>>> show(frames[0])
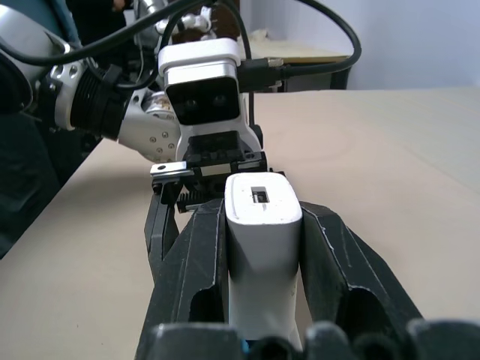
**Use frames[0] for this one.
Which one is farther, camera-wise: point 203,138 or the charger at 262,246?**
point 203,138

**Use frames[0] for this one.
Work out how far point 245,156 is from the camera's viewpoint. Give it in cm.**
17.9 cm

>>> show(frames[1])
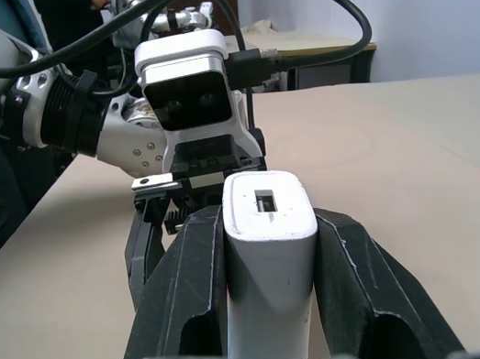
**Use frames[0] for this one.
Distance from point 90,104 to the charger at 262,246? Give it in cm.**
22.7 cm

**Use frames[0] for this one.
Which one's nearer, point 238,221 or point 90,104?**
point 238,221

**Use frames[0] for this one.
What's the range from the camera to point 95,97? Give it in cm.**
25.1 cm

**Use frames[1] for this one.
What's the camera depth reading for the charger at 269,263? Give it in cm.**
8.3 cm

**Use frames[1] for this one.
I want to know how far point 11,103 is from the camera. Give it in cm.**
25.1 cm

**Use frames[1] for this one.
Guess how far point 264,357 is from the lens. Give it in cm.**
9.7 cm

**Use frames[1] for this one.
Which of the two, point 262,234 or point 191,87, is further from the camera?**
point 191,87

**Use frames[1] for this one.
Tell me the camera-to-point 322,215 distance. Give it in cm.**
8.9 cm

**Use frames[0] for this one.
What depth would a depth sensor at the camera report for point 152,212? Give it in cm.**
16.3 cm

